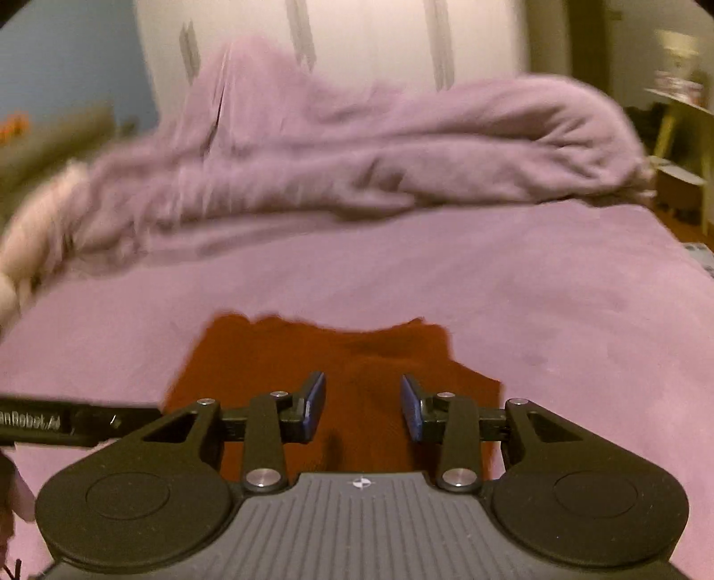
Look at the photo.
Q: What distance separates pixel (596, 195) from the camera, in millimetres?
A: ~405mm
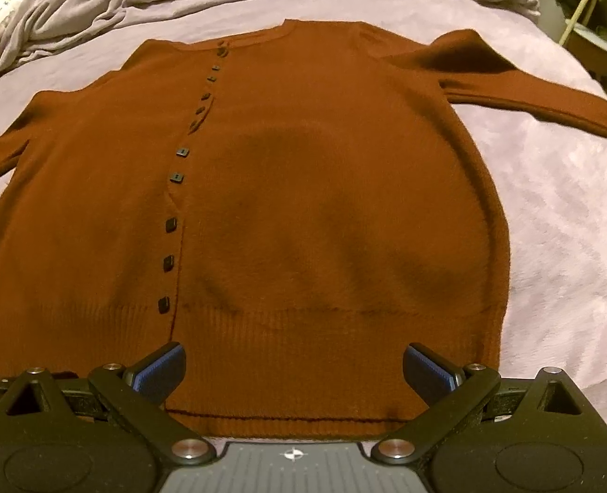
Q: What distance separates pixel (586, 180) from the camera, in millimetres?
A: ~251mm
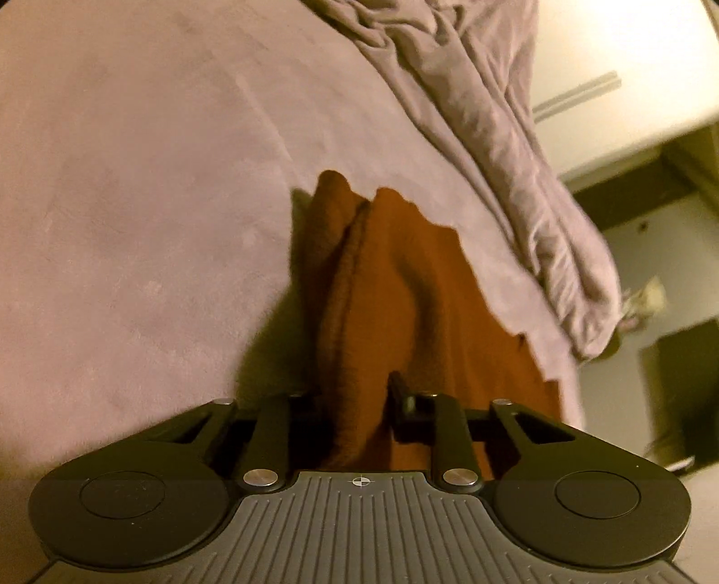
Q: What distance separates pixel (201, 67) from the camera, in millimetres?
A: ~167mm
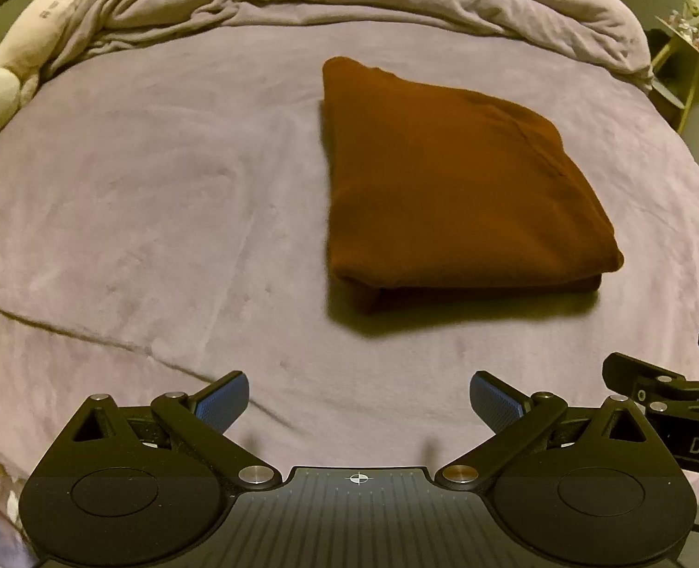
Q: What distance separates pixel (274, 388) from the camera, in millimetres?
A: ~197mm
